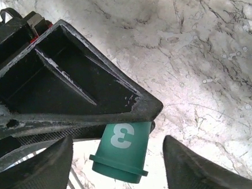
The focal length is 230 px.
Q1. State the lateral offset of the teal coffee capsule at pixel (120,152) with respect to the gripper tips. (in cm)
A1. Right: 0.5 cm

